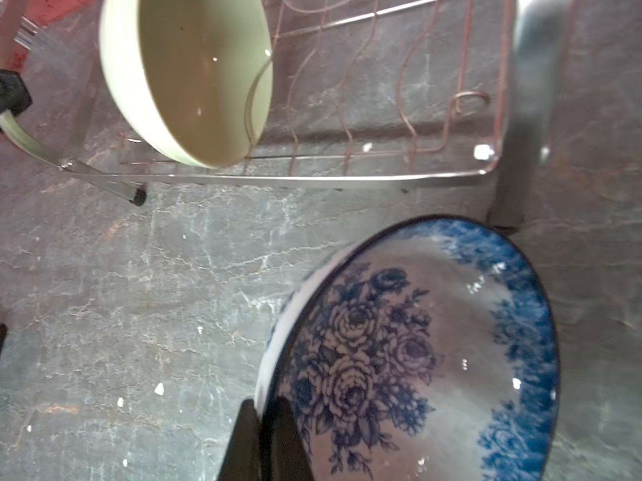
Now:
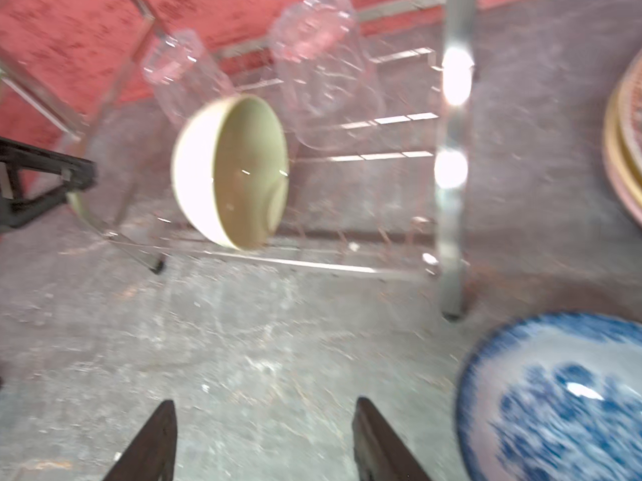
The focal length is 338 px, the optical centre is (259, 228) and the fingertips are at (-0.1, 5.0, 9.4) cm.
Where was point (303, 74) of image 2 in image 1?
out of view
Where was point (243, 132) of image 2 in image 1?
out of view
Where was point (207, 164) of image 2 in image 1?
[138, 45]
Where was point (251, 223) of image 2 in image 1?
[229, 132]
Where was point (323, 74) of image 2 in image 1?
out of view
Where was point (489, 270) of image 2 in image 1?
[562, 159]
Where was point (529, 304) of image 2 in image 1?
[621, 202]
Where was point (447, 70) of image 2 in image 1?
out of view
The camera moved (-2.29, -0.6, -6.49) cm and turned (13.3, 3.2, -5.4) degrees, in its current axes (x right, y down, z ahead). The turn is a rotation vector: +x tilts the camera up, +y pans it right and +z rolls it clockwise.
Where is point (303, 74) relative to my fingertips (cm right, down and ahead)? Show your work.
Match in image 1: out of view, so can't triangulate
Depth by eye: about 26.0 cm
Right of the camera: about 3.3 cm
Down from the camera: about -11.2 cm
From the fingertips = (right, down, depth) - fingertips = (3.3, -11.2, 26.0) - (-0.1, 5.0, 9.4) = (3.4, -16.2, 16.6) cm
Is that point where the fingertips would close? no
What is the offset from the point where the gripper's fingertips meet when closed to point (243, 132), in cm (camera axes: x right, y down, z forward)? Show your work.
Match in image 1: out of view, so can't triangulate
Depth by eye: about 29.1 cm
Right of the camera: about -1.4 cm
Down from the camera: about -7.7 cm
From the fingertips = (right, down, depth) - fingertips = (-1.4, -7.7, 29.1) - (-0.1, 5.0, 9.4) = (-1.3, -12.7, 19.7) cm
Is that point where the fingertips would close? no
